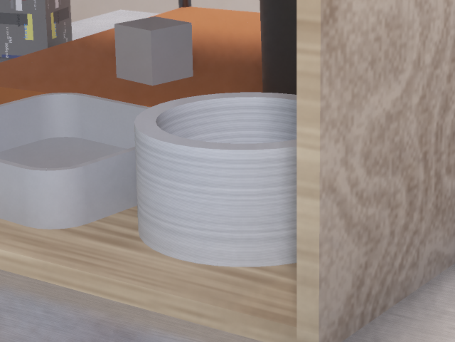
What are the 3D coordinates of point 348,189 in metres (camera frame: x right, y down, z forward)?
(0.042, 0.007, 0.453)

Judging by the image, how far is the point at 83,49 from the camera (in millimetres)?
901

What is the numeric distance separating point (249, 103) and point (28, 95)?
0.245 metres

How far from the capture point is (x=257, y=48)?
2.934ft

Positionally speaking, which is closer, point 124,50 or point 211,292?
point 211,292

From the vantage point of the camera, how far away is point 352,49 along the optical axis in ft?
1.444

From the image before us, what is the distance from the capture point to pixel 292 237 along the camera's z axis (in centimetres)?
51.4

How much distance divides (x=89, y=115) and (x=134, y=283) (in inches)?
7.76

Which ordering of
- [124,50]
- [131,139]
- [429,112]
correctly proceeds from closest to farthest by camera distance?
[429,112], [131,139], [124,50]

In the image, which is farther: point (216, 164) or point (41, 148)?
point (41, 148)

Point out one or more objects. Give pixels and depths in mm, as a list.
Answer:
- block [153,50]: 788 mm

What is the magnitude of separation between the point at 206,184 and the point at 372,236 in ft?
0.236

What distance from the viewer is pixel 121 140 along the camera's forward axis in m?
0.668

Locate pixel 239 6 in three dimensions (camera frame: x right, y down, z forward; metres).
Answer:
(0.040, -0.530, 4.188)

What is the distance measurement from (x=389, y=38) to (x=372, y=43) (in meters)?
0.012

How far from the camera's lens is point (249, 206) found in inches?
19.94

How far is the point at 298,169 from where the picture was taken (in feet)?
1.442

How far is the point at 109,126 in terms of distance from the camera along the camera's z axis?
67.1cm
